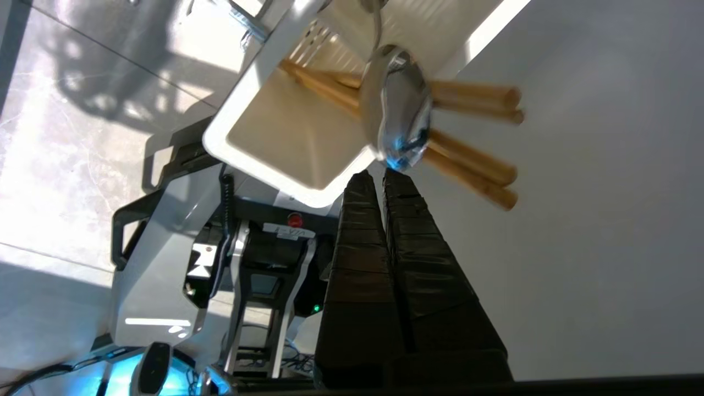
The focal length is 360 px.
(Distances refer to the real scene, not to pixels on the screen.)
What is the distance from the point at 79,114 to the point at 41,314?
70.5cm

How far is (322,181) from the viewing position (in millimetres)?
204

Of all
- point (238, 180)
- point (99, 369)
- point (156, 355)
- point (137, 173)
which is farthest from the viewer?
point (99, 369)

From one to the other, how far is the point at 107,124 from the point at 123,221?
26.8cm

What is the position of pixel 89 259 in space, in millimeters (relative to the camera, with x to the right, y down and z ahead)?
(-707, 157, 965)

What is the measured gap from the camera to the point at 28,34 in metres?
0.637

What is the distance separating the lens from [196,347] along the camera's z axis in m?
1.269

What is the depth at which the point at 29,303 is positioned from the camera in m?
1.023

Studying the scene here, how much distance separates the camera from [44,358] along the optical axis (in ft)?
3.865

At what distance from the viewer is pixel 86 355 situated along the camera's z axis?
120.9 centimetres

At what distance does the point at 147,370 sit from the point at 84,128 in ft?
2.060

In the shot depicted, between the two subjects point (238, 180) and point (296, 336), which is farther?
point (296, 336)

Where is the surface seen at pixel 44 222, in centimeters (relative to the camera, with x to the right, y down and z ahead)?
(-75.1, 5.1, 87.2)

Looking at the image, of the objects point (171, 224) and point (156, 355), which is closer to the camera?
point (156, 355)

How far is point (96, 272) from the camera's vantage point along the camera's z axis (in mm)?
998

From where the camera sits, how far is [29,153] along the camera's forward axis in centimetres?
76.6
